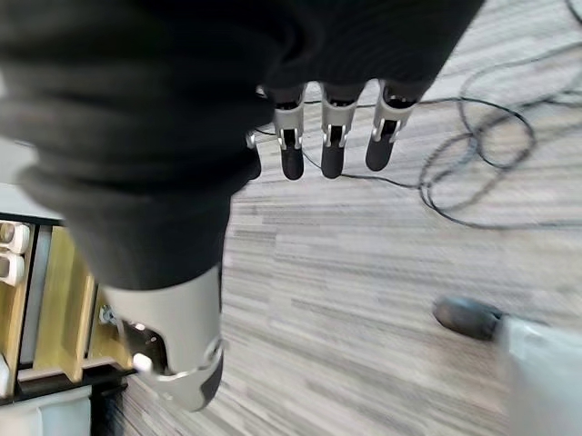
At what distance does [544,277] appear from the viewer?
0.460 metres

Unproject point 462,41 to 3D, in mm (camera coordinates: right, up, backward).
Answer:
(369, 380, -572)

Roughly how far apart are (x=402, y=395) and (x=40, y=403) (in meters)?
1.239

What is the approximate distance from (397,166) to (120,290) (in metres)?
0.663

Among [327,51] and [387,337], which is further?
[387,337]

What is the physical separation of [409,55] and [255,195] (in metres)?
0.829

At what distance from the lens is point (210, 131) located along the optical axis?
51 mm

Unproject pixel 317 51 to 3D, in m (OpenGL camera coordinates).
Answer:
(0.009, 0.040, -0.064)

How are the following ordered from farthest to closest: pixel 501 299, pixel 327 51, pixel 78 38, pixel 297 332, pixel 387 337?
1. pixel 297 332
2. pixel 387 337
3. pixel 501 299
4. pixel 327 51
5. pixel 78 38

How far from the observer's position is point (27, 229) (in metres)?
0.816

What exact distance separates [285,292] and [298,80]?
2.408ft

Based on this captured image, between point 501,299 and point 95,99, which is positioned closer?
point 95,99

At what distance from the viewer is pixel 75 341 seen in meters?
0.941

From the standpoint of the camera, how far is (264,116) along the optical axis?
0.211 feet

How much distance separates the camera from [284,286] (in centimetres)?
78.3

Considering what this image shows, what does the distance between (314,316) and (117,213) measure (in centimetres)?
71.3

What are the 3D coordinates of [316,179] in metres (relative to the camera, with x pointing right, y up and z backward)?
(0.103, 0.137, -0.758)

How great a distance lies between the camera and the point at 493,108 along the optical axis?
0.528 metres

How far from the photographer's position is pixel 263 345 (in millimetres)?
803

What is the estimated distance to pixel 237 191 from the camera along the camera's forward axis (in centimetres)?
6.9

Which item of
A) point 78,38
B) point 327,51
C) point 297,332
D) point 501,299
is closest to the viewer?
point 78,38

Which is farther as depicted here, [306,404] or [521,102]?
[306,404]

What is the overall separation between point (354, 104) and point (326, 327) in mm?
629
